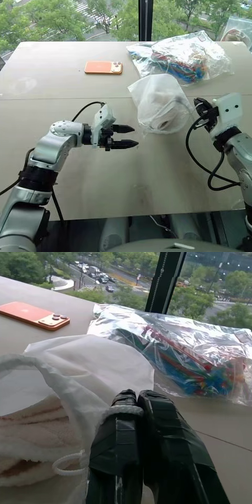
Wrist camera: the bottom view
In this picture, how far from the camera is the off-white ribbed terry towel at (11, 449)?
13.0 cm, roughly.
From the camera's point of view, is the spot at (157, 441) or the spot at (31, 477) farther away?
It would be the spot at (31, 477).
closest to cam between the spot at (197, 341) and the spot at (19, 413)?
Closer: the spot at (19, 413)
Does the camera see the spot at (161, 403) from a shorter distance than the spot at (130, 328)? Write 1 for yes and 0 for no.
1
Please verify whether the lens is less than 23 cm from the spot at (190, 355). Write 1 for yes and 0 for no.
0
